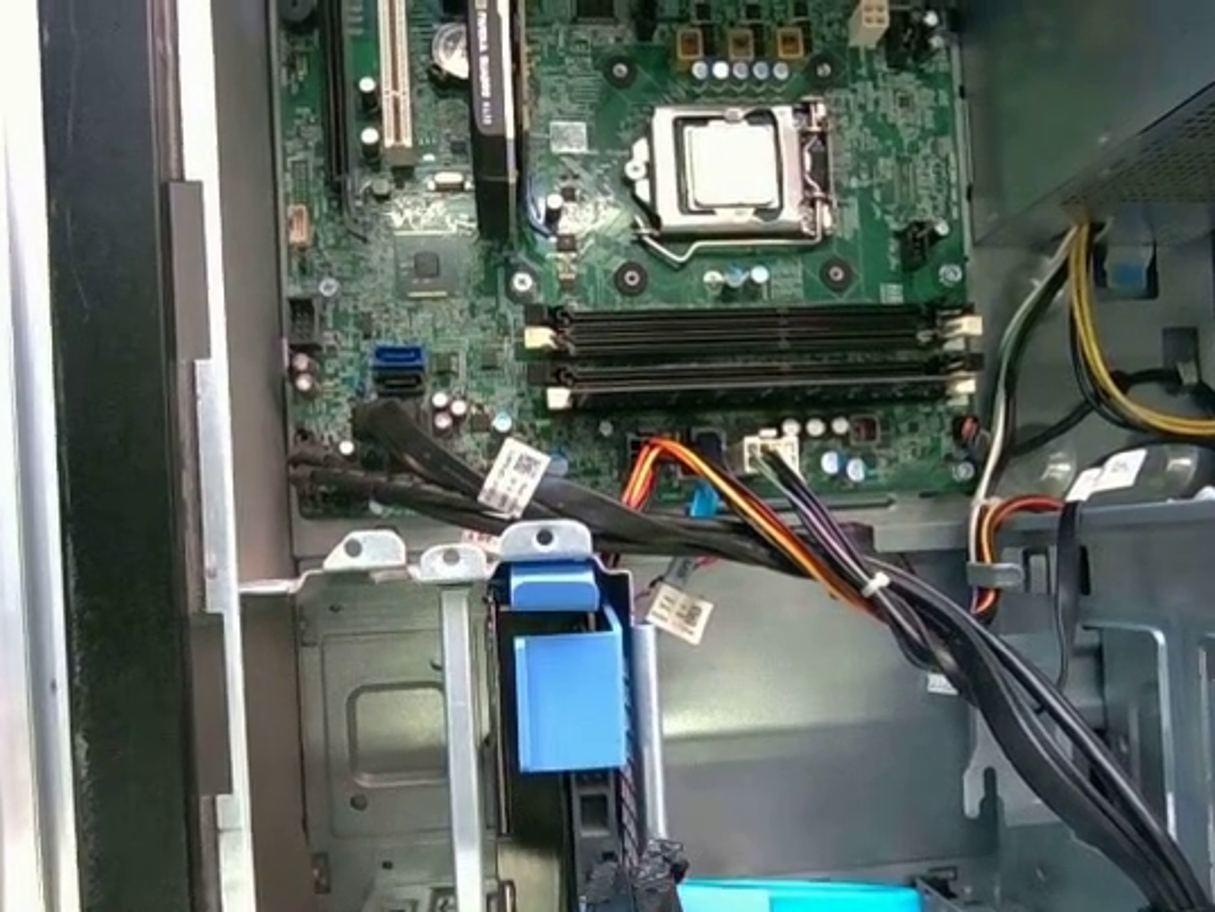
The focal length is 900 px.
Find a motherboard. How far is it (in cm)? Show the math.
Location: (589, 227)
Opposite edges: (286, 248), (967, 248)
Apparent size = 967 - 286 = 681 px
True size ≈ 24.6 cm
Distance from the camera = focal length · true size / apparent size = 900 · 24.6 / 681 = 32.5 cm
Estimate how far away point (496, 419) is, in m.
0.31
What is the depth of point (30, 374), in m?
0.32
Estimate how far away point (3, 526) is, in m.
0.32
